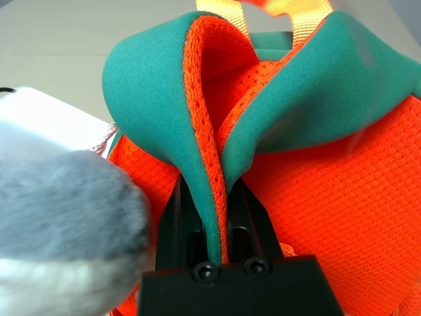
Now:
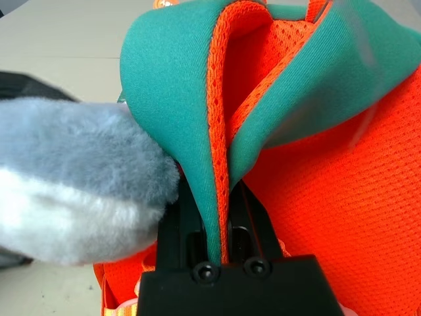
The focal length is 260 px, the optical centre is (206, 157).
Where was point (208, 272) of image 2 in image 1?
on the gripper
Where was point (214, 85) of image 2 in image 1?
moved
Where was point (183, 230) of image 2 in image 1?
on the gripper
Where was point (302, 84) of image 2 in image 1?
moved
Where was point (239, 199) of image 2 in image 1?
on the gripper
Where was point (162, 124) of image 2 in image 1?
moved
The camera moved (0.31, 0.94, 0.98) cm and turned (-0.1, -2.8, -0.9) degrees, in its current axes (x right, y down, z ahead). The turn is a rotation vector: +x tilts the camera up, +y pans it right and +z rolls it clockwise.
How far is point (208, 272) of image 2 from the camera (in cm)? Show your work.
Match in image 1: it moves with the camera, so can't triangulate
Estimated depth ≈ 6.8 cm
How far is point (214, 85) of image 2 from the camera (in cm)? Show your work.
Match in image 1: it moved, so can't triangulate
Estimated depth ≈ 7.6 cm
